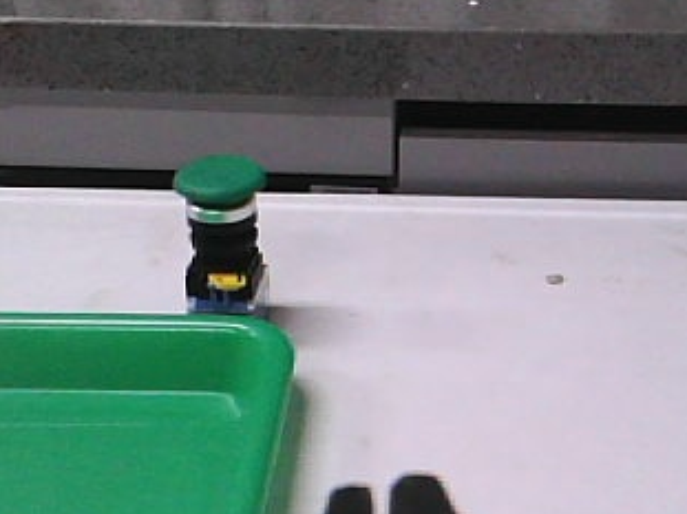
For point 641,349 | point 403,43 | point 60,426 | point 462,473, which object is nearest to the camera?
point 462,473

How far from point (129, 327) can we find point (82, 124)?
21.5 cm

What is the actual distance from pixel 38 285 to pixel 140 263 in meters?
0.049

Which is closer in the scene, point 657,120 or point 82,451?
point 82,451

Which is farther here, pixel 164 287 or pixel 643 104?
pixel 643 104

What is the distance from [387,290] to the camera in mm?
516

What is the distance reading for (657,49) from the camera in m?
0.545

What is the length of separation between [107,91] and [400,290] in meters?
0.207

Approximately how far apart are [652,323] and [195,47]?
277mm

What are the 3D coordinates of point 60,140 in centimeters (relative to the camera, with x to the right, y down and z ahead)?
(-16.1, -6.7, 62.8)

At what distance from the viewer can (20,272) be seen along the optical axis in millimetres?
540

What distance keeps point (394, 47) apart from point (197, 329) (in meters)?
0.205

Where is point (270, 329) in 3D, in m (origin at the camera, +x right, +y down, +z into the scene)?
(-0.029, 0.029, 0.435)

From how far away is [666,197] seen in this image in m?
0.598

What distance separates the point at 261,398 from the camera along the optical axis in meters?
0.411

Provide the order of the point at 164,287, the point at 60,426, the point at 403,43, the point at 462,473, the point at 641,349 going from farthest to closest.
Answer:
the point at 403,43 > the point at 164,287 > the point at 641,349 > the point at 60,426 > the point at 462,473

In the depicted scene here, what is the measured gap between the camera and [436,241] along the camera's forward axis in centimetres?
55.7

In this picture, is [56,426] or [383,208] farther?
[383,208]

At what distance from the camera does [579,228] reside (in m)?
0.562

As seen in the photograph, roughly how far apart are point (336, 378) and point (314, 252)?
112 mm

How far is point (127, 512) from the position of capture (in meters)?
0.383

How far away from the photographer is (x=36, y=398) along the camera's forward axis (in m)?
0.445

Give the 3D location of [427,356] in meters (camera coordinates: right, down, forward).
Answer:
(0.036, 0.043, 0.463)
